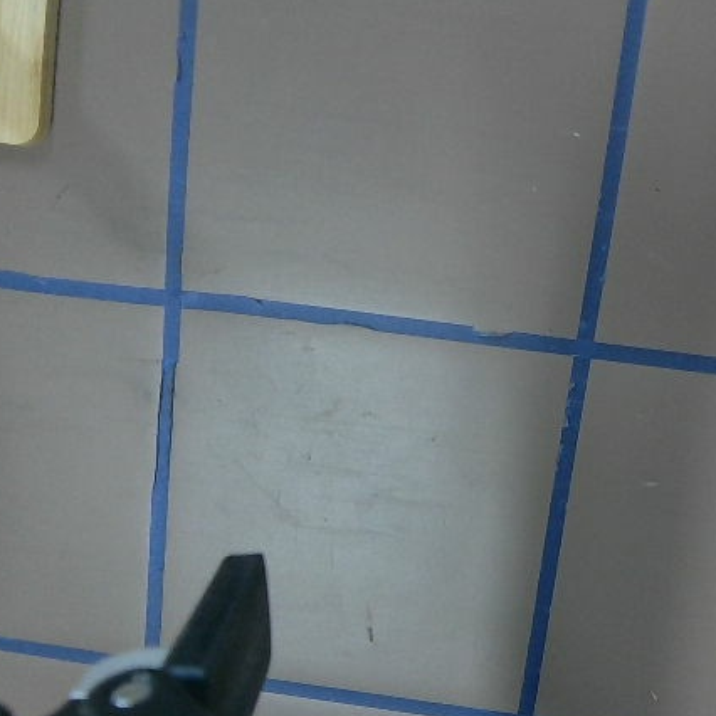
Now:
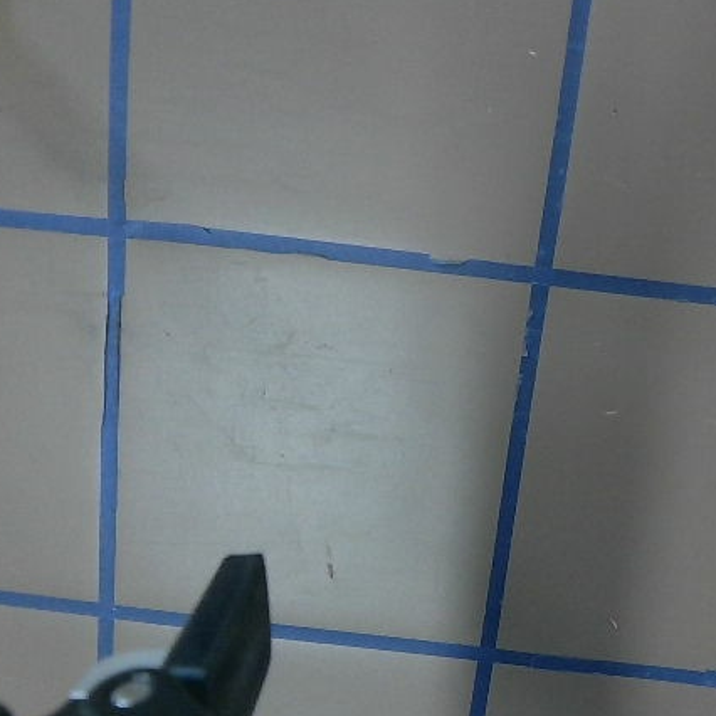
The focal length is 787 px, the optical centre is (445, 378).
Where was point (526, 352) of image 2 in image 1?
[568, 423]
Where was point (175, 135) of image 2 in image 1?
[231, 211]
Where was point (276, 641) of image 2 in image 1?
[316, 702]
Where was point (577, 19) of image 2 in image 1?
[620, 102]
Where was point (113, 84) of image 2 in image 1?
[173, 164]
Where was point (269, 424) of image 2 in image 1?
[314, 489]
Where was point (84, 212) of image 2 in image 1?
[143, 283]
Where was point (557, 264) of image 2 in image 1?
[598, 337]
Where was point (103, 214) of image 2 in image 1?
[161, 285]
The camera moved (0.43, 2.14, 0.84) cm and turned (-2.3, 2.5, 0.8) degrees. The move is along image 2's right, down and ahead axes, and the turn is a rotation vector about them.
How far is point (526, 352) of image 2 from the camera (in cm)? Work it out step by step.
Match in image 1: (568, 423)
Lens distortion: small
With the camera's turn undone = (568, 423) rotated by (2.3, -2.5, -0.8) degrees = (533, 390)
Parallax in y = 390 - 352 = 38 px
Pixels from centre = 390 - 378 = 12 px
Depth = (focal length * move down - pixels from centre * move ahead) / parallax = (787 * 2.14 - 12 * 0.84) / 38 = (1684.18 - 10.08) / 38 = 1674.1 / 38 = 44.1 cm
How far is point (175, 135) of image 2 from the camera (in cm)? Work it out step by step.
Match in image 1: (231, 211)
Lens distortion: small
With the camera's turn undone = (231, 211) rotated by (2.3, -2.5, -0.8) degrees = (189, 179)
Parallax in y = 179 - 135 = 44 px
Pixels from centre = 179 - 378 = -199 px
Depth = (focal length * move down - pixels from centre * move ahead) / parallax = (787 * 2.14 - (-199) * 0.84) / 44 = (1684.18 - (-167.16)) / 44 = 1851.34 / 44 = 42.1 cm
